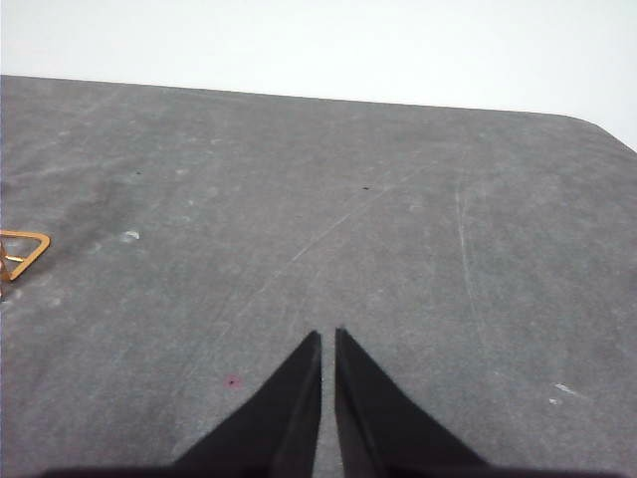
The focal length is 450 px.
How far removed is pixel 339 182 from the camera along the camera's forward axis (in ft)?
1.51

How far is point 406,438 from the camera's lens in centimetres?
7.2

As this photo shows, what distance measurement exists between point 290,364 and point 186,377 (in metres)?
0.17

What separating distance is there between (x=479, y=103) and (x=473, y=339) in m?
0.51

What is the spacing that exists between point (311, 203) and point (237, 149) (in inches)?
5.45

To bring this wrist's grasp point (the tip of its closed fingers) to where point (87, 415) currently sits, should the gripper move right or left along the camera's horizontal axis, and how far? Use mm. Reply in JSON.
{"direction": "left", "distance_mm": 121}

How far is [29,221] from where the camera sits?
35.8 cm

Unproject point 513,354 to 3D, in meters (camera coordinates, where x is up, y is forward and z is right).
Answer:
(-0.073, 0.283, 0.117)

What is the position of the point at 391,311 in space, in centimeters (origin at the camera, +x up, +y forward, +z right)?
(-5.0, 30.6, 4.5)

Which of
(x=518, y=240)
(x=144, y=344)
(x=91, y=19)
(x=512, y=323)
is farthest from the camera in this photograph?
(x=91, y=19)

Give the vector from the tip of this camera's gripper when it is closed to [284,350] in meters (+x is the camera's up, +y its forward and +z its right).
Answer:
(-0.038, 0.148, -0.026)

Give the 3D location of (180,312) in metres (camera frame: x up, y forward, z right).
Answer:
(-0.048, 0.289, -0.094)

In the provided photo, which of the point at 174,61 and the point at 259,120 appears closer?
the point at 259,120

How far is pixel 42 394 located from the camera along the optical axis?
23.2cm

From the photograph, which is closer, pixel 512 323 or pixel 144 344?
pixel 144 344

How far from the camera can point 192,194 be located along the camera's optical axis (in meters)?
0.41

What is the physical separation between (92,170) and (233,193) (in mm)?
142

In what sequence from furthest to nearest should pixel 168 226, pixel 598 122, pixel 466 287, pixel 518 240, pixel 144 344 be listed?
pixel 598 122
pixel 518 240
pixel 168 226
pixel 466 287
pixel 144 344

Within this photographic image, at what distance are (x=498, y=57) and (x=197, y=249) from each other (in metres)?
0.54

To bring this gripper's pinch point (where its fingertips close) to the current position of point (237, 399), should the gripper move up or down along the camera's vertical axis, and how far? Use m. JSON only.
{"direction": "down", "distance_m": 0.057}

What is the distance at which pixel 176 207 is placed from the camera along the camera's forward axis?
1.289 ft

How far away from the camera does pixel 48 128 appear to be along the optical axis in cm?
50.9

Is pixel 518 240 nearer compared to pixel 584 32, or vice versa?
pixel 518 240

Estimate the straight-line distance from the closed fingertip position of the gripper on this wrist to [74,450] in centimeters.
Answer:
16.3

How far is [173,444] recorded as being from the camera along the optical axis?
0.22 m

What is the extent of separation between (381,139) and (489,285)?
0.28 meters

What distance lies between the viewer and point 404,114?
0.66 m
